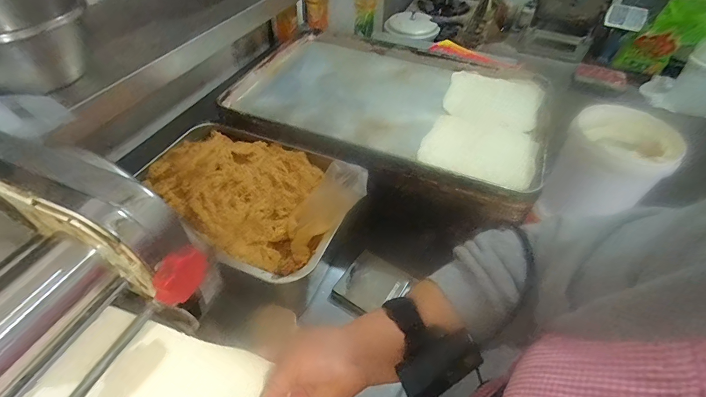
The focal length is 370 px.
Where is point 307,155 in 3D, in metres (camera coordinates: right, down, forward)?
(-0.080, -0.075, 0.640)

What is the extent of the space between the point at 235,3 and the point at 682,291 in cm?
86.9

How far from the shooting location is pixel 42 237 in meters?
0.311

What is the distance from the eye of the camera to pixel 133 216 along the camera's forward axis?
0.277 m

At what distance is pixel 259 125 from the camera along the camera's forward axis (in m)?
0.667

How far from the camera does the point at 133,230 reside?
0.904 feet

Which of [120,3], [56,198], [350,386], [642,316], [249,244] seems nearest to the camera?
[642,316]

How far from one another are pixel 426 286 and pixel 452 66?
64.9 centimetres

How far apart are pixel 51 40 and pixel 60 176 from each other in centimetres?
30.4

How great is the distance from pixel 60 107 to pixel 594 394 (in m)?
0.600

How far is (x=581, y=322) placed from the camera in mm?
251

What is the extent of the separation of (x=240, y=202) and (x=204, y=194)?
53 mm

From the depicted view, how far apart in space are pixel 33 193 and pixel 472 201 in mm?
543

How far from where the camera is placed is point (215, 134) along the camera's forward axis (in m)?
0.668

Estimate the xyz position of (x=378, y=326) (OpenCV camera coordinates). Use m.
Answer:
(0.023, 0.120, 0.342)

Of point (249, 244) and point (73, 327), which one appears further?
point (249, 244)

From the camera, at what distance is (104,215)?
267 millimetres

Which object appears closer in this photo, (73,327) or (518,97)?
(73,327)

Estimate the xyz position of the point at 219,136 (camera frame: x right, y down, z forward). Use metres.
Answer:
(-0.237, -0.110, 0.652)

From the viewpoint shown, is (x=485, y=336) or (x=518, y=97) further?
(x=518, y=97)

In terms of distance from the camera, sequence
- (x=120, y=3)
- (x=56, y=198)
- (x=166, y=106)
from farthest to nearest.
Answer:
1. (x=166, y=106)
2. (x=120, y=3)
3. (x=56, y=198)

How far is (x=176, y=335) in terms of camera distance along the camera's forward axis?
336 mm

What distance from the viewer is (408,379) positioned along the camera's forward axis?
0.301m
